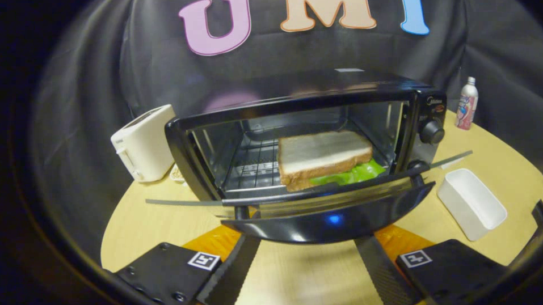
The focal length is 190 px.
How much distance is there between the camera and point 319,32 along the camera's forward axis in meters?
0.476

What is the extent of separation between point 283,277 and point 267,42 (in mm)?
675

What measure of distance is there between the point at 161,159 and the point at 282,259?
37.4 centimetres

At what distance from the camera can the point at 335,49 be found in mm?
510

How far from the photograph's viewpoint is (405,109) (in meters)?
0.165

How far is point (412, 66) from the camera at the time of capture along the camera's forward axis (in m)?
0.509

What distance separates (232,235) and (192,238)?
20.7cm

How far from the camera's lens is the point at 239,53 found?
537mm

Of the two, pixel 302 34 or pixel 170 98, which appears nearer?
pixel 302 34

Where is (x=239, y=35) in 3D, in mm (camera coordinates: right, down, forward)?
(-133, -435, 499)

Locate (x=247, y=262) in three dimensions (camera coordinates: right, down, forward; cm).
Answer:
(-2.0, 8.0, 9.9)

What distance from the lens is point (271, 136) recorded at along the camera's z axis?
381mm

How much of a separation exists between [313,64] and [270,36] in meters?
0.187

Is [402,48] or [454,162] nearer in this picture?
[454,162]

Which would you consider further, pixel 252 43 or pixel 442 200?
pixel 252 43

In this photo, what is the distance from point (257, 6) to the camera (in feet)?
1.405

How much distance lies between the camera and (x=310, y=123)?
1.283 feet
